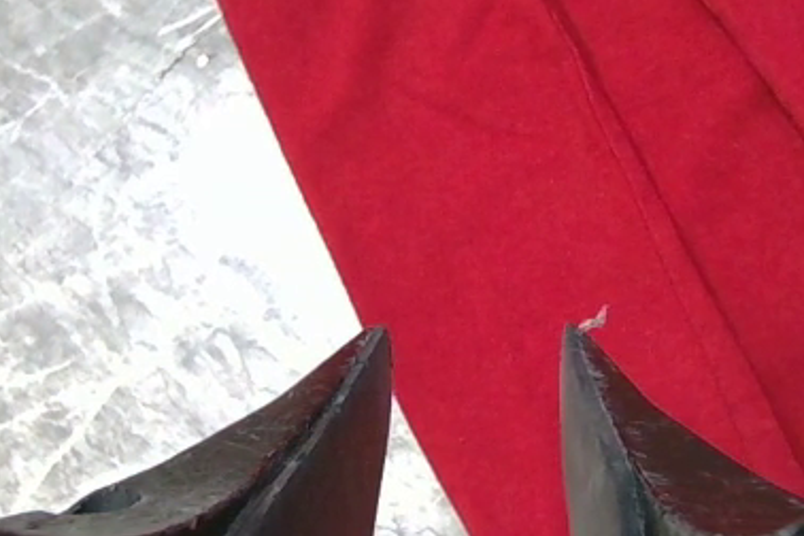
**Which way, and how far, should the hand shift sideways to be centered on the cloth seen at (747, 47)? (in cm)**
It comes to 8.2 cm right.

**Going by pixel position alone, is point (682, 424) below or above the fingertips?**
Point (682, 424) appears below the fingertips in the picture.

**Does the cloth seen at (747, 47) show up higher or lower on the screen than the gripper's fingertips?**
The cloth seen at (747, 47) is higher in the photo.

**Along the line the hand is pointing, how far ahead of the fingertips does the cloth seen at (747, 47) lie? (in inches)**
Still 5.3 in.

